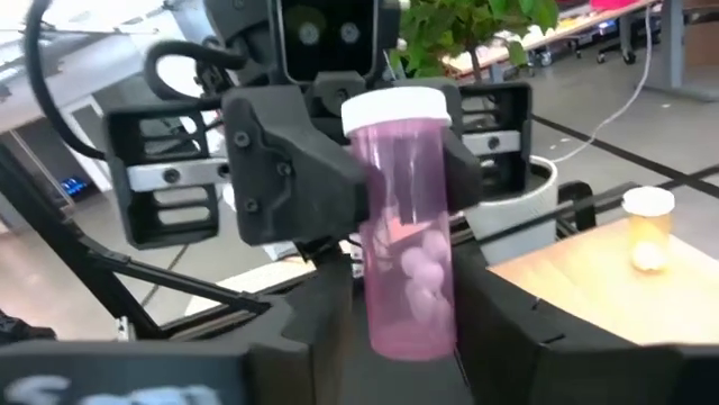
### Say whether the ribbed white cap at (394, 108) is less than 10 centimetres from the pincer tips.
Yes

